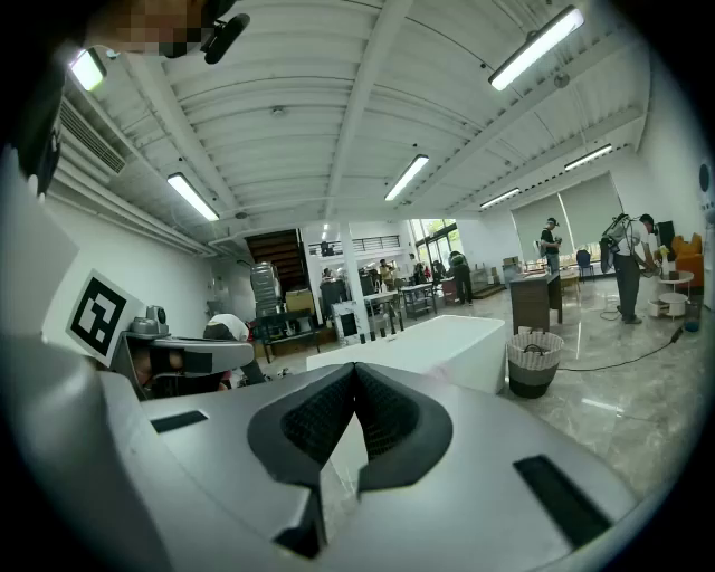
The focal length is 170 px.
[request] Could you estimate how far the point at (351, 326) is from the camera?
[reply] 3.23m
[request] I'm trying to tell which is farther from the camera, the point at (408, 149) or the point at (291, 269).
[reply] The point at (291, 269)
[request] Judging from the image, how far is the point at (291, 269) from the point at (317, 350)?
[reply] 2.49m
